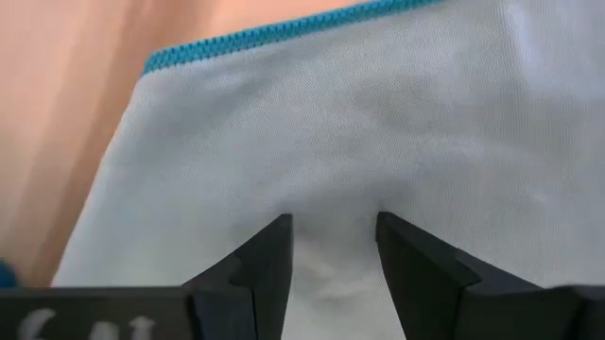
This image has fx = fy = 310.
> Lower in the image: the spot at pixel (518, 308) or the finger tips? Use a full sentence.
The spot at pixel (518, 308) is lower in the image.
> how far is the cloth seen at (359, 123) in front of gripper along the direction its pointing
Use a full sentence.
The approach depth from the fingertips to the cloth seen at (359, 123) is about 0.6 cm.
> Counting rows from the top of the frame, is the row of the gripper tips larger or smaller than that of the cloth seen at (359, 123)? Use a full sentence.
The row number is larger for the gripper tips.
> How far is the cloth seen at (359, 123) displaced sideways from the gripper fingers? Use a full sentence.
The left/right gap between the gripper fingers and the cloth seen at (359, 123) measures 0.8 cm to the right.
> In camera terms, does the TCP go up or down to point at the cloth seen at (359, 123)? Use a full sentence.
Pointing the TCP at the cloth seen at (359, 123) means moving it in the image up.
